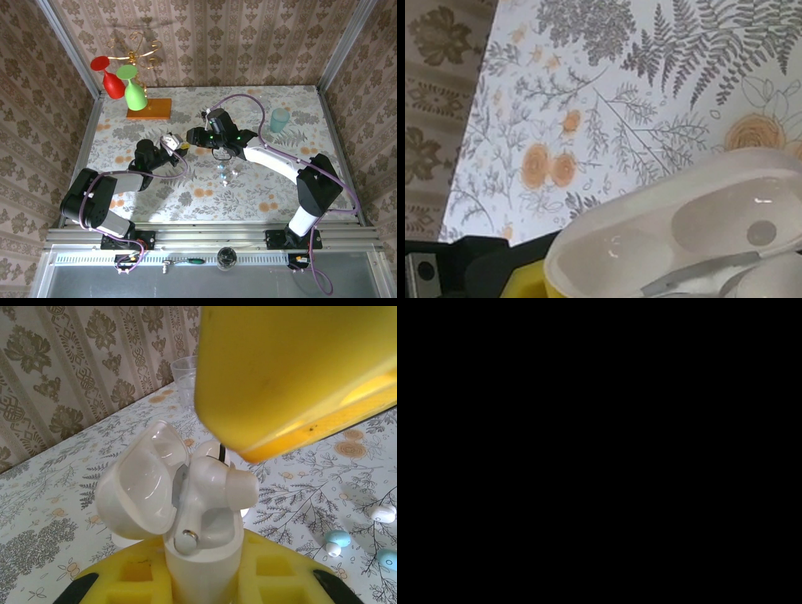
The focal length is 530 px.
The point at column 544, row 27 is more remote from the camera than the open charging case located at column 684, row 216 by 394 mm.
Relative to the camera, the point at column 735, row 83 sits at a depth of 316 mm.
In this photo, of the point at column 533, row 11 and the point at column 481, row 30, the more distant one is the point at column 481, row 30.
